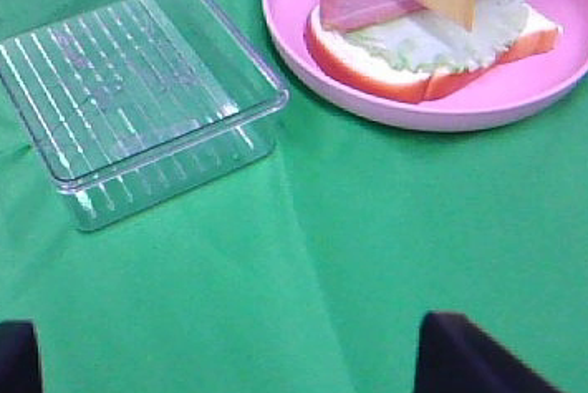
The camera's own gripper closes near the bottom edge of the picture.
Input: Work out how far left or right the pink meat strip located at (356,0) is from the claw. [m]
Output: right 0.087
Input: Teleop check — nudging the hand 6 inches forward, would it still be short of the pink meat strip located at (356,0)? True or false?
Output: True.
